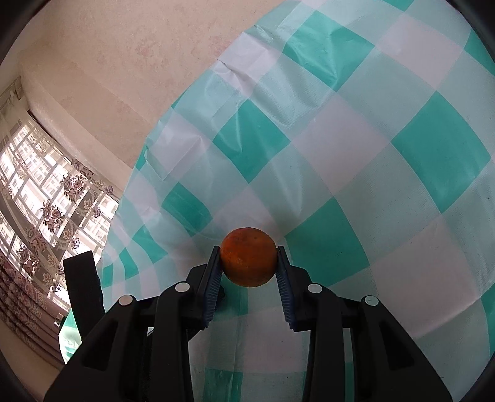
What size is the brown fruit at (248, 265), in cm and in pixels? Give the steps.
Real size ~ 3.6 cm
Endpoints: (248, 227), (248, 287)
Size in pixels = 287 - 227 = 60 px
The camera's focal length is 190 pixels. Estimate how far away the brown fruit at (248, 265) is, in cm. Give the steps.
Depth = focal length * real size / size in pixels = 190 * 3.6 / 60 = 11.4 cm
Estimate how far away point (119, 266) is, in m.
0.327
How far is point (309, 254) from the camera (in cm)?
13.6
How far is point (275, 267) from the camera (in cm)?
10.7
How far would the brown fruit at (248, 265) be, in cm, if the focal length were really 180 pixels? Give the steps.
Depth = focal length * real size / size in pixels = 180 * 3.6 / 60 = 10.8 cm
